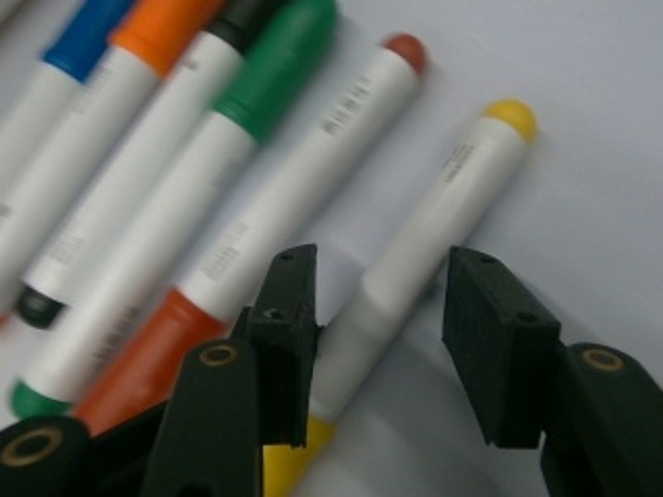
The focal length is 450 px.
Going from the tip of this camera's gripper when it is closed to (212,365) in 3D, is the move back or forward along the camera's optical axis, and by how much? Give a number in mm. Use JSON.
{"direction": "back", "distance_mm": 48}

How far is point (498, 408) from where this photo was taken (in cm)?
7.1

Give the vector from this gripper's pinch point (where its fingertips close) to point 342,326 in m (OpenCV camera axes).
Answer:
(-0.008, 0.012, -0.006)

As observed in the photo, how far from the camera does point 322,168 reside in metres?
0.11

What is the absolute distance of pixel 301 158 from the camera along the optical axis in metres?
0.11

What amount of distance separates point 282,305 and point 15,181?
9.8cm

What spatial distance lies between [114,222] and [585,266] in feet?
0.40

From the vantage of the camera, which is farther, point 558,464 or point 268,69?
point 268,69

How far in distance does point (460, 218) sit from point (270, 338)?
6.4 cm

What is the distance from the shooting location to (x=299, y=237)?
12.3cm

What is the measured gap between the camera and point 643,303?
0.357 feet

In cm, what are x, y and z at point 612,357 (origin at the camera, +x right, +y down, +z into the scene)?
(4.1, 1.6, 6.5)

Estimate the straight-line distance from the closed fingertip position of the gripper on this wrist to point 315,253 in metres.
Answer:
0.01

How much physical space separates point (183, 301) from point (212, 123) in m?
0.05

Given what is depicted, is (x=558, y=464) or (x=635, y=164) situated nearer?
(x=558, y=464)

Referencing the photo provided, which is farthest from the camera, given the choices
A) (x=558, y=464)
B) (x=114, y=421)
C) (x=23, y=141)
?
(x=23, y=141)

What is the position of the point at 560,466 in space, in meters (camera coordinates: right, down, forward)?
(0.033, 0.032, 0.065)

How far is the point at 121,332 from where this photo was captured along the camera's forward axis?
0.11 m

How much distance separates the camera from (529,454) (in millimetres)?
104

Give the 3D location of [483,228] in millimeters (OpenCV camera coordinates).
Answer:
(40, -5, 118)

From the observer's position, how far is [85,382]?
4.39 inches

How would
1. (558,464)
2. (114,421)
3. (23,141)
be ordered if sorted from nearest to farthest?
(558,464)
(114,421)
(23,141)

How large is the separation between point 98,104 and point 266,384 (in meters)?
0.10

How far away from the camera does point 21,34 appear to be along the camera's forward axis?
0.492 feet

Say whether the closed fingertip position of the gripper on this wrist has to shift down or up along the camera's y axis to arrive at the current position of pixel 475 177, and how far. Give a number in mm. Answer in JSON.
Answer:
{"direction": "up", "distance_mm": 24}

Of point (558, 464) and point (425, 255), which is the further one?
point (425, 255)
